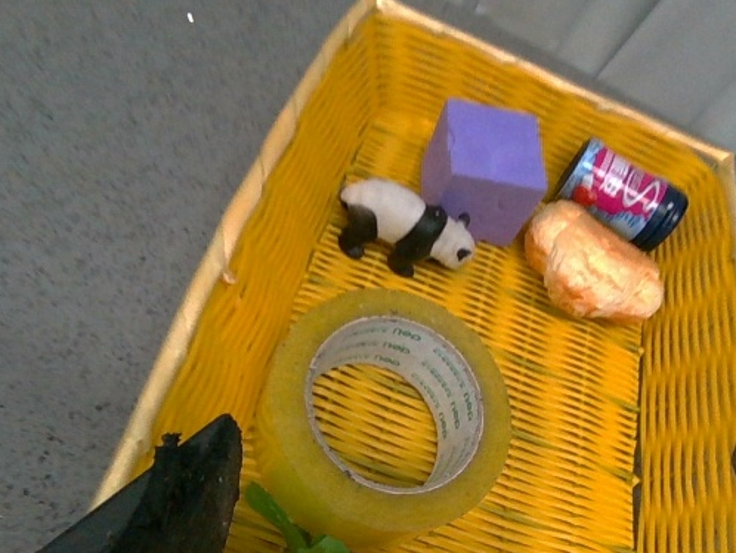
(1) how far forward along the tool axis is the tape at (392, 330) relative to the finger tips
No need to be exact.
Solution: 6 in
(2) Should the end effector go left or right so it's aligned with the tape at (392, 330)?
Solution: left
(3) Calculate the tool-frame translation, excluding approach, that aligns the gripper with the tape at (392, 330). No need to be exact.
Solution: left 1 in, down 3 in
